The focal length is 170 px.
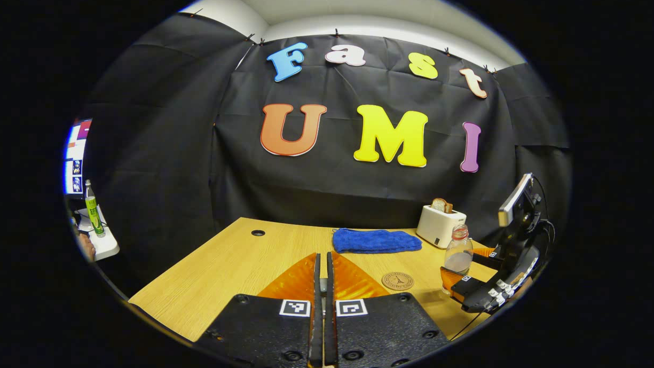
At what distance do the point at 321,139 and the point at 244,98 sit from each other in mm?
459

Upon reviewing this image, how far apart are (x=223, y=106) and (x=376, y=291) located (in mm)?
936

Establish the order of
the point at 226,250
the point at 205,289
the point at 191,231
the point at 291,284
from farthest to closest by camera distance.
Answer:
the point at 191,231, the point at 226,250, the point at 205,289, the point at 291,284

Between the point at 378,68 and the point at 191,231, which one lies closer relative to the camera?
the point at 191,231

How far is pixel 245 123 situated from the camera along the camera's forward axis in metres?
0.676

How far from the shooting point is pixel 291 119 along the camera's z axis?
2.292 ft

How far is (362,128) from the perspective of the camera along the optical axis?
2.242ft

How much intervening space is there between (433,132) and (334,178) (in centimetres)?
52.4

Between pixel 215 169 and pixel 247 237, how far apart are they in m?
0.407

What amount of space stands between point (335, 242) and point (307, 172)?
13.02 inches

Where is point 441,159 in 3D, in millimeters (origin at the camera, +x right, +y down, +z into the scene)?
(522, -123, 644)

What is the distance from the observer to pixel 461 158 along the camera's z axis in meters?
0.623

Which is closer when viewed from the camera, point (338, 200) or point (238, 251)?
point (238, 251)

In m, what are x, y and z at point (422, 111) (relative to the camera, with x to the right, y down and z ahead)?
(0.451, -0.384, 0.646)

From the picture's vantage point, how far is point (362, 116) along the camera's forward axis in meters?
0.681

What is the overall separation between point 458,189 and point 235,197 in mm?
1066

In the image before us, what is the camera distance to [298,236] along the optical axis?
0.591 metres

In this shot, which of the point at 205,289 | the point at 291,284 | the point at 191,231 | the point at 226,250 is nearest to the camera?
the point at 291,284

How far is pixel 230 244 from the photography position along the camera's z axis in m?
0.439

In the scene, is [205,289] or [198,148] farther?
[198,148]

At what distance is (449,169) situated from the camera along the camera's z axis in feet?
2.100

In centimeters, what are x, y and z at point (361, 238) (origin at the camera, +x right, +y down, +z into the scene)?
(11.9, 21.5, 55.9)

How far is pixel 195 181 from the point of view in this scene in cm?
58.6
